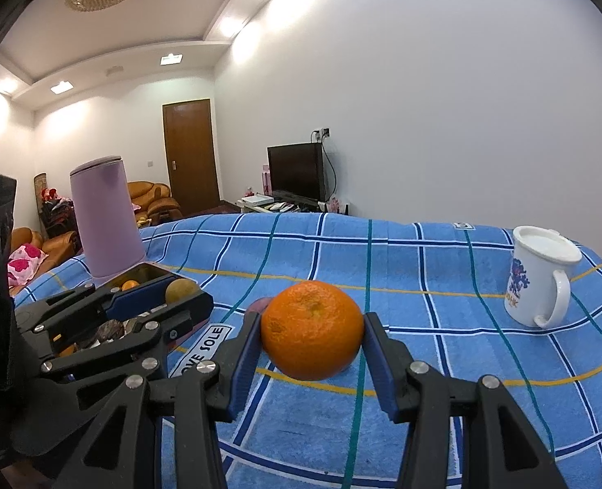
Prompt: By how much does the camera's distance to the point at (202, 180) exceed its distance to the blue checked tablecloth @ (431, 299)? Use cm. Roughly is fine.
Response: 398

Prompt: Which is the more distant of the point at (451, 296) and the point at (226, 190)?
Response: point at (226, 190)

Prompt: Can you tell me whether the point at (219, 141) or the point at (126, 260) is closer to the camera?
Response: point at (126, 260)

